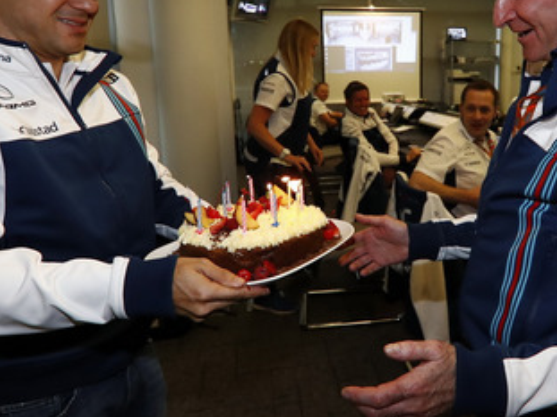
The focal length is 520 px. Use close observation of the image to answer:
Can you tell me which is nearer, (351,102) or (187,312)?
(187,312)

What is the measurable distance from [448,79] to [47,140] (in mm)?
11145

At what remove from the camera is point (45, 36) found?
4.22ft

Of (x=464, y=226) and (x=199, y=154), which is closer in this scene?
(x=464, y=226)

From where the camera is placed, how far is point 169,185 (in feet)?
6.03

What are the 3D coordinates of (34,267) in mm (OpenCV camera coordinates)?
(-395, 91, 998)

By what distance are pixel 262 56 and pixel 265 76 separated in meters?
7.24

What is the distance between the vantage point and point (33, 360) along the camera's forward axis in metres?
1.27

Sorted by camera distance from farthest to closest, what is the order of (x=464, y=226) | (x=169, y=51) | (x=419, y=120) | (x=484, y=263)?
(x=419, y=120)
(x=169, y=51)
(x=464, y=226)
(x=484, y=263)

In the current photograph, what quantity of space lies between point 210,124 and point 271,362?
74.3 inches

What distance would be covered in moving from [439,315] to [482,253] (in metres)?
1.65

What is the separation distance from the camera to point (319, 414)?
283 centimetres

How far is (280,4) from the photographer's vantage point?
10703 mm

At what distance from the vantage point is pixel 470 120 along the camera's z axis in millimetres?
3121

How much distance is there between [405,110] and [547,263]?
837 centimetres

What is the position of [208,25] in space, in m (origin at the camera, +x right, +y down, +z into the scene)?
(-0.49, -1.44, 4.08)

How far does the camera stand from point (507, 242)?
3.51ft

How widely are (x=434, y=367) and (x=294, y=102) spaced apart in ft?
10.9

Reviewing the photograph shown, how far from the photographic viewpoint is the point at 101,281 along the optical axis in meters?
1.02

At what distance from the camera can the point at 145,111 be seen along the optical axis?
4.15 meters

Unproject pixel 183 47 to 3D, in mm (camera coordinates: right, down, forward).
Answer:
(-664, -1246, 4049)

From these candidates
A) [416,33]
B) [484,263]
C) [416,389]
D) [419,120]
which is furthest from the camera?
[416,33]

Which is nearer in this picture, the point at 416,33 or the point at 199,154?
the point at 199,154
